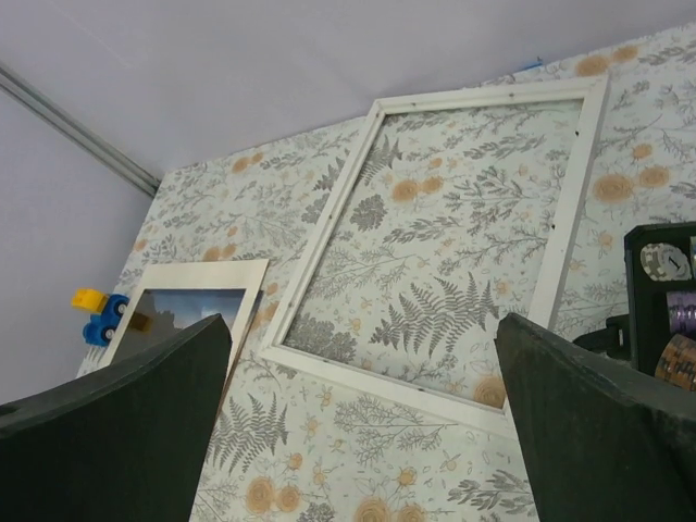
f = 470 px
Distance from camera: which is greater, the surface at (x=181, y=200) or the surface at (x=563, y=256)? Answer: the surface at (x=181, y=200)
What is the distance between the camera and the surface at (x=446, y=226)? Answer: 59.5 centimetres
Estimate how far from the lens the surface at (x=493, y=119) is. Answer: 64.6 centimetres
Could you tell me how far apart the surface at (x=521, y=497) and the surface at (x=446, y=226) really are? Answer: 31.7 centimetres
